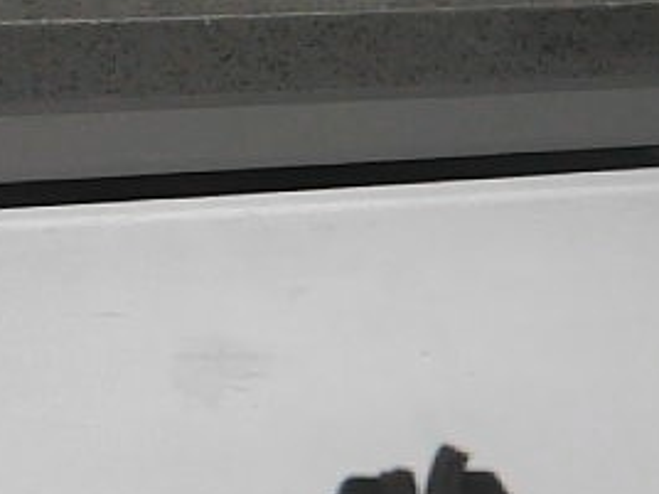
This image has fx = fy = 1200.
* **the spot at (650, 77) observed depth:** 23.9in
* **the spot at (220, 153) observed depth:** 23.8in
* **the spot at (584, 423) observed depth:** 18.3in
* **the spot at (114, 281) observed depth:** 21.4in
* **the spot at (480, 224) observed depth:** 22.7in
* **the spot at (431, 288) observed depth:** 21.2in
